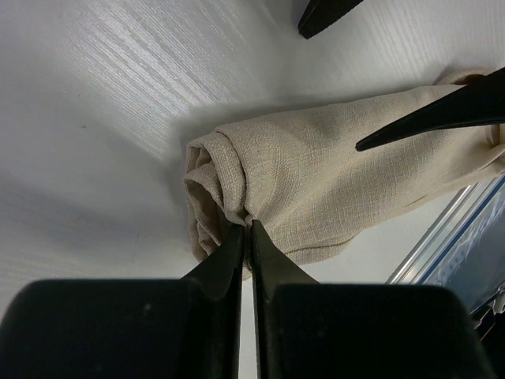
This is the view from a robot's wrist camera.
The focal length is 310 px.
How much lateral travel brings the tool tip in line with the cloth located at 288,170? Round it.
Right by 2 centimeters.
I'd like the distance from the camera to the cloth located at 288,170. Round it.
14 centimeters.
